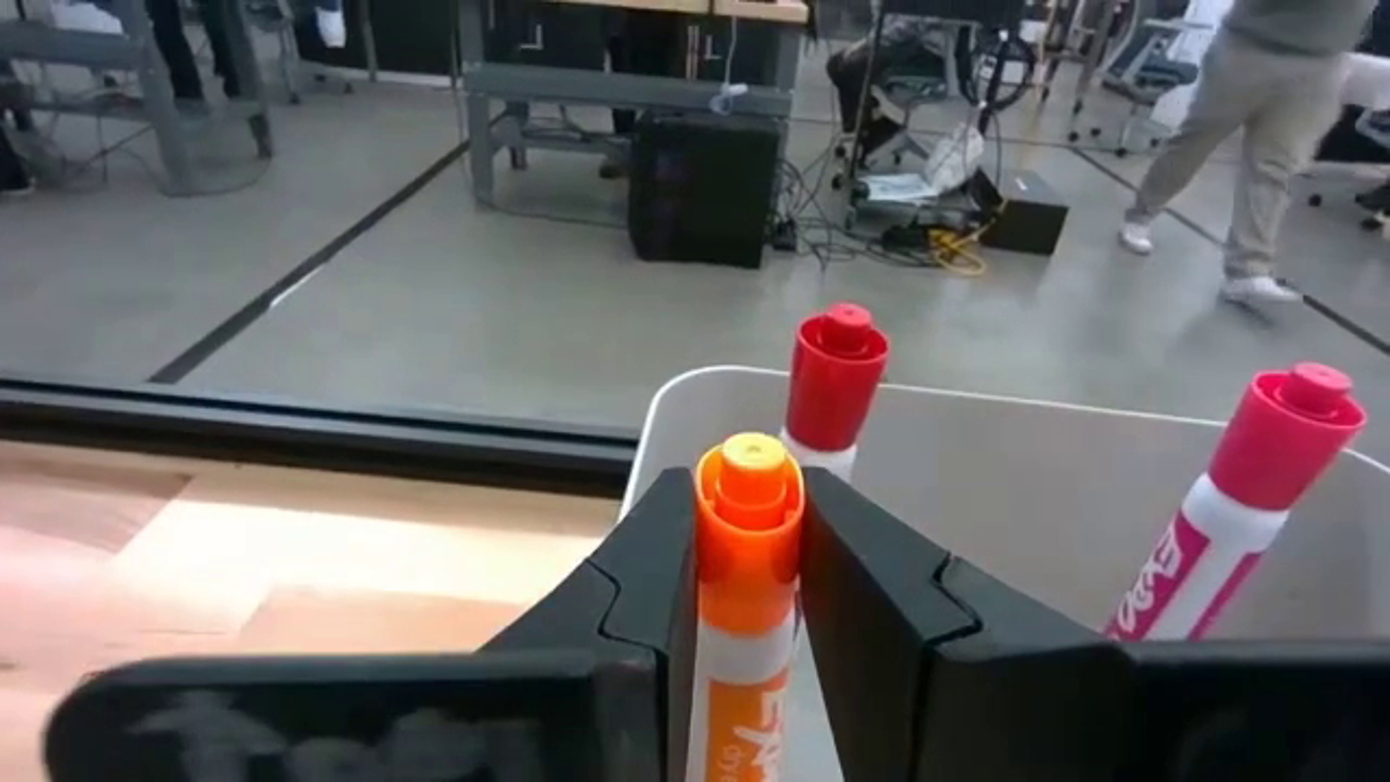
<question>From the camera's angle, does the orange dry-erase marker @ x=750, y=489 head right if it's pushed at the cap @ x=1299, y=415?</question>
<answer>Yes</answer>
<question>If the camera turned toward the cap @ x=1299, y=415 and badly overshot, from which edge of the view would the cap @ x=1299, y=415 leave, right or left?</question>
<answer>Left</answer>
